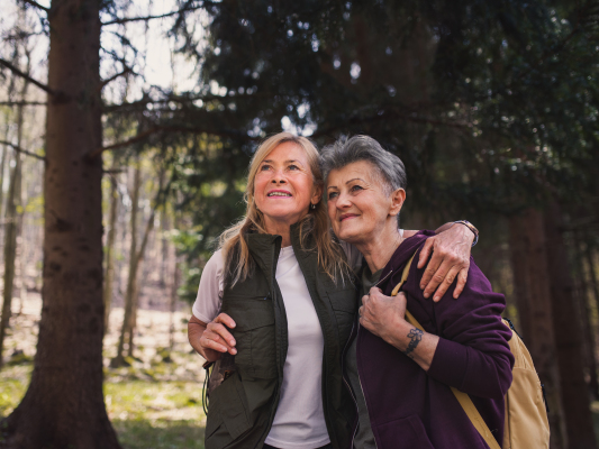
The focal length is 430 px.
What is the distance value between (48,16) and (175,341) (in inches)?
828

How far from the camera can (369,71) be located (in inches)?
326

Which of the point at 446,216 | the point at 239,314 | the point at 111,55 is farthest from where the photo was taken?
the point at 446,216

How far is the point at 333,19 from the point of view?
3.56 meters

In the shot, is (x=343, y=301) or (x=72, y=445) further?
(x=72, y=445)

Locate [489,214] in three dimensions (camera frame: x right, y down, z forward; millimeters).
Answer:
(2613, -132, 5962)

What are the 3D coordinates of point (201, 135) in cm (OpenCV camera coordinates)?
(-126, -115, 545)

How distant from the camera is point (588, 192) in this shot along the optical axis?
9.19 m

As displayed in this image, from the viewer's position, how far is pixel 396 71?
10011 millimetres

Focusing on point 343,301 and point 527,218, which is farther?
point 527,218

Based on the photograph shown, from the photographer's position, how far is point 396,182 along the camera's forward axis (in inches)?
84.2

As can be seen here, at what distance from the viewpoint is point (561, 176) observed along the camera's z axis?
456 cm

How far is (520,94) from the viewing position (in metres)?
3.67

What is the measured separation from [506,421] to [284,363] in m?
0.93

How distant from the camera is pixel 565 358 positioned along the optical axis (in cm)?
843

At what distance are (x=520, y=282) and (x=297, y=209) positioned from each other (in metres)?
9.62

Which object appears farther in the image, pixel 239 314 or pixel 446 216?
pixel 446 216

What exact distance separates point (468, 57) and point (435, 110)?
549mm

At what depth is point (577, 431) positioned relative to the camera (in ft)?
26.4

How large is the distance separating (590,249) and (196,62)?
907 centimetres

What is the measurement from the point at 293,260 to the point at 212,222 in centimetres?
587

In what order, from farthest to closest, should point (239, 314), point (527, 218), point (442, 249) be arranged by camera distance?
1. point (527, 218)
2. point (239, 314)
3. point (442, 249)

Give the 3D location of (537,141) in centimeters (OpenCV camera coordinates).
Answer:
(205, -71, 375)
